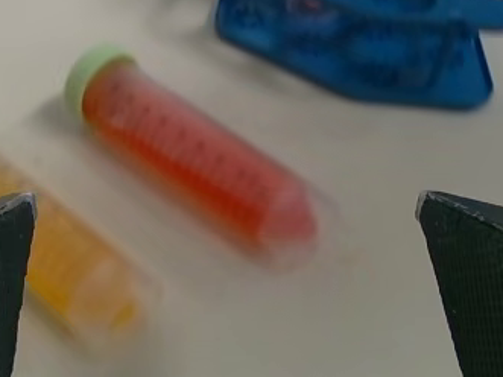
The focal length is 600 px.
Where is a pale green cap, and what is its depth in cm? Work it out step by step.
Pixel: (99, 57)
Edges: (67, 103), (118, 47)
Span in pixels = sqrt((118 - 67)^2 + (103 - 47)^2) = 76 px
Real span ≈ 2.9 cm
Depth = focal length * real span / span in pixels = 600 * 2.9 / 76 = 22.9 cm
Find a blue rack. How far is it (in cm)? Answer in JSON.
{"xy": [417, 22], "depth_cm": 23.0}
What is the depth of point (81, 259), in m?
0.183
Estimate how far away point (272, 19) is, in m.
0.279
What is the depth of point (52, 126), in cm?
23.6
